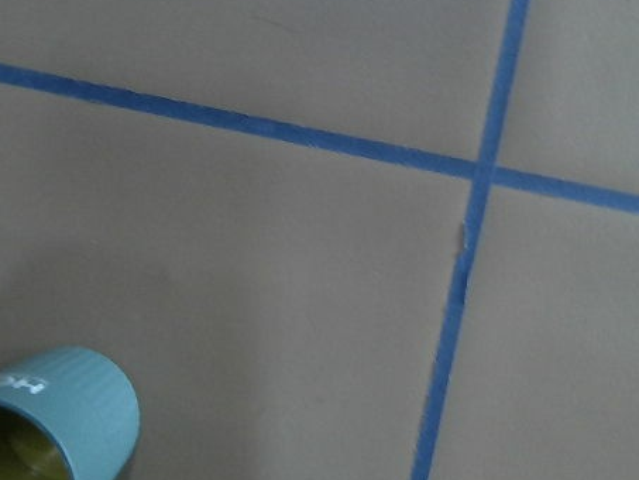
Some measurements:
<question>Depth to the spot at (x=347, y=19), please. Roughly is fine. Spell it out.</question>
<answer>Thirty-four centimetres</answer>
<question>Depth to the spot at (x=394, y=455), please. Roughly is fine. Spell it out.</question>
<answer>Thirty-six centimetres</answer>
<question>Depth to the spot at (x=481, y=28), please. Roughly is fine. Spell it out.</question>
<answer>Thirty-four centimetres</answer>
